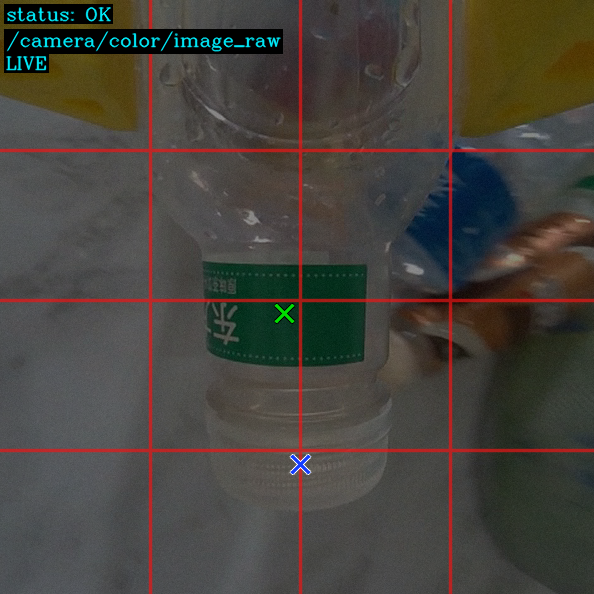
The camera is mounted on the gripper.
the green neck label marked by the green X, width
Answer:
1.8 centimeters
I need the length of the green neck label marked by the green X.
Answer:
3.0 centimeters
